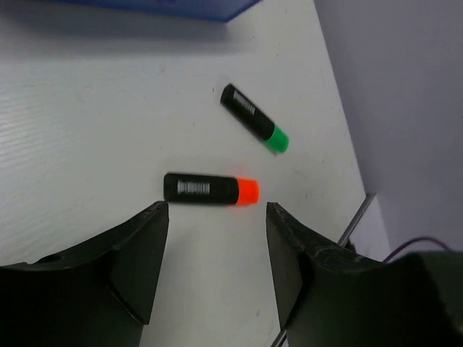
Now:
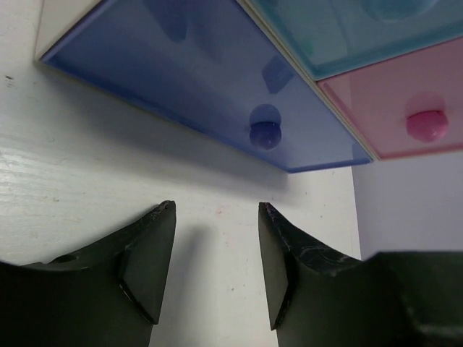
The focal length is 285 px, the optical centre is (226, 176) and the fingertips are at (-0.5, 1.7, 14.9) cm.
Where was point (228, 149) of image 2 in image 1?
[155, 17]
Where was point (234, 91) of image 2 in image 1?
out of view
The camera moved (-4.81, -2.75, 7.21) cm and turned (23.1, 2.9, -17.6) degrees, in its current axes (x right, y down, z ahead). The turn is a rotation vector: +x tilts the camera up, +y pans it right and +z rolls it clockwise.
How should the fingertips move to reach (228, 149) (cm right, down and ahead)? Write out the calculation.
In image 1: (155, 17)
Lens distortion: small
Corrected for the turn = (155, 17) rotated by (-23.1, -2.9, 17.6) degrees = (179, 130)
Parallax in x = 179 - 228 = -49 px
Pixels from centre = 179 - 226 = -47 px
Depth = (focal length × move right - pixels from centre × move ahead) / parallax = (285 × (-4.81) - (-47) × 7.21) / (-49) = (-1370.85 - (-338.87)) / (-49) = -1031.98 / (-49) = 21.1 cm
Right of the camera = (x - centre x) × depth / focal length = (228 - 226) × 21.1 / 285 = 0.1 cm
Down from the camera = (y - centre y) × depth / focal length = (149 - 176) × 21.1 / 285 = -2.0 cm
Offset = (right, down, depth) - fingertips = (0.1, -2.0, 21.1) - (-0.5, 1.7, 14.9) = (0.6, -3.7, 6.2) cm
Is that point where the fingertips would close? no
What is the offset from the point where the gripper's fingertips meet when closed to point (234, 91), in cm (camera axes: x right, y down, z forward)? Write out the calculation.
In image 1: out of view, so can't triangulate
Depth ≈ 13.0 cm
Right of the camera = (x - centre x) × depth / focal length = (234 - 226) × 13.0 / 285 = 0.4 cm
Down from the camera = (y - centre y) × depth / focal length = (91 - 176) × 13.0 / 285 = -3.9 cm
Offset = (right, down, depth) - fingertips = (0.4, -3.9, 13.0) - (-0.5, 1.7, 14.9) = (0.9, -5.6, -1.9) cm
Is that point where the fingertips would close? no
